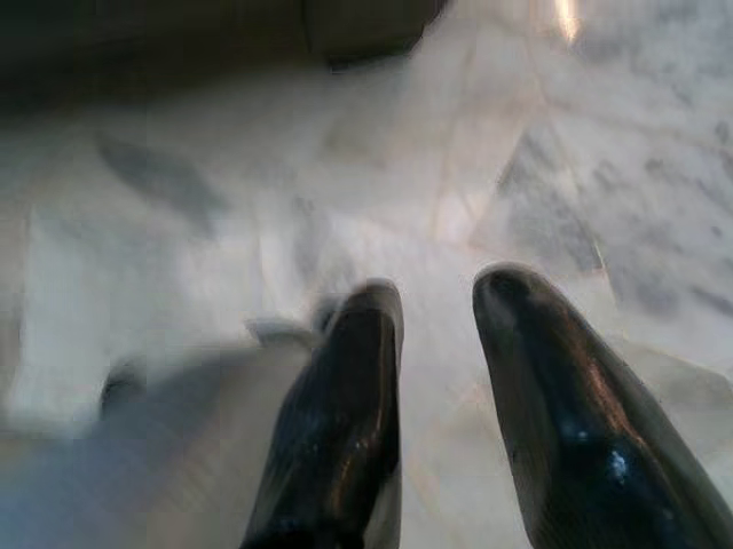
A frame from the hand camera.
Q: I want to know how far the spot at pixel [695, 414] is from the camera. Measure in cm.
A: 62.5cm
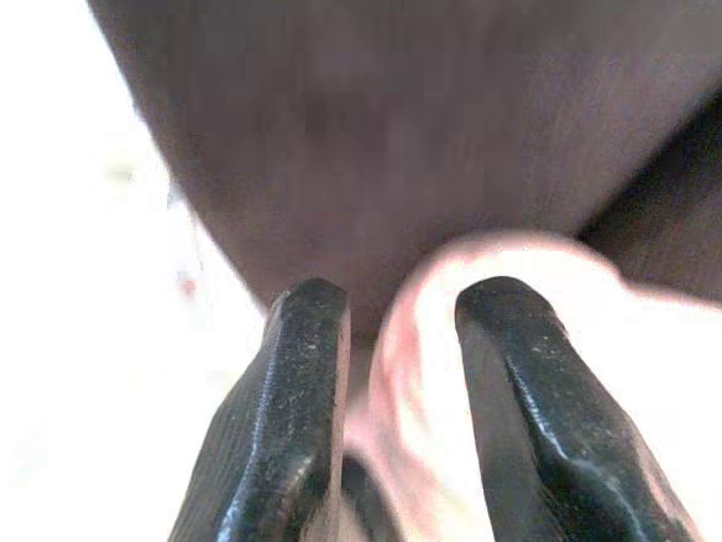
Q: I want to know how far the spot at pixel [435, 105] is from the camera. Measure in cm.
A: 17.0cm
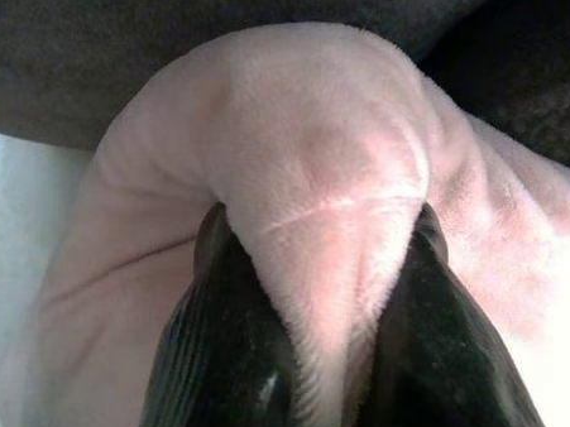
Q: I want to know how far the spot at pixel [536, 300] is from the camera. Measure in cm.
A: 11.4cm
